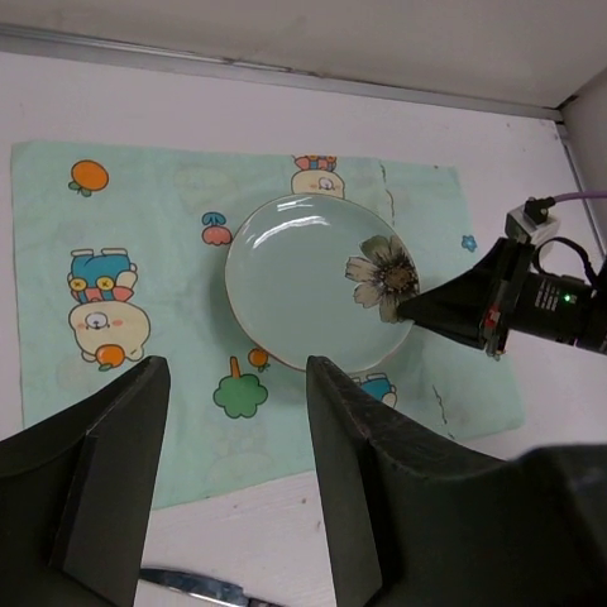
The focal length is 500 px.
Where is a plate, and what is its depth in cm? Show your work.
Position in the image: (319, 272)
Endpoints: (226, 278), (418, 288)
Apparent span = sqrt((418 - 226)**2 + (288 - 278)**2) = 192 px
Actual span ~ 19.8 cm
Distance from the camera = focal length * actual span / apparent span = 500 * 19.8 / 192 = 51.6 cm
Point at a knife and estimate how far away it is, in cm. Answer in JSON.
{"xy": [192, 584], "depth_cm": 42.6}
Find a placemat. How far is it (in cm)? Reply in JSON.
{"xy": [125, 230], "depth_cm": 49.7}
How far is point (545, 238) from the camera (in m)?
0.486
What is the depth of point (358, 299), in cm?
52.3
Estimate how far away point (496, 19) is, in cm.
63.1
